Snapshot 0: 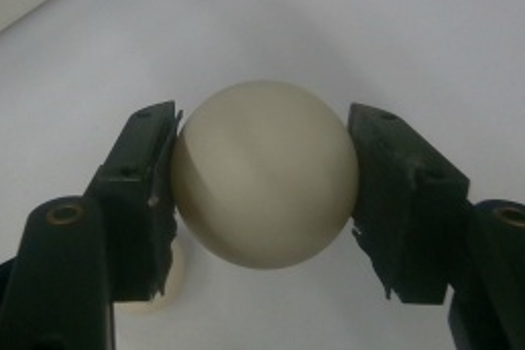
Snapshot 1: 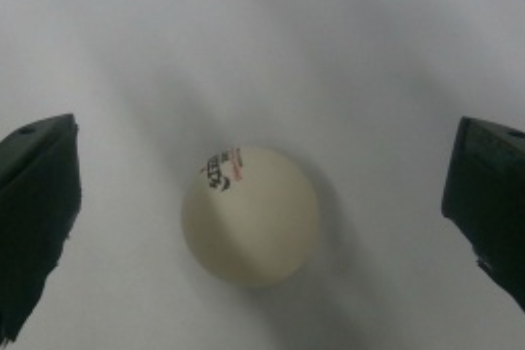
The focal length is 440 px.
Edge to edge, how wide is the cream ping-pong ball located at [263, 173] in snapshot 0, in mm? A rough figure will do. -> ~38 millimetres
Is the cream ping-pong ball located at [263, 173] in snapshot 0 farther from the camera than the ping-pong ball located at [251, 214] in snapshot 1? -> no
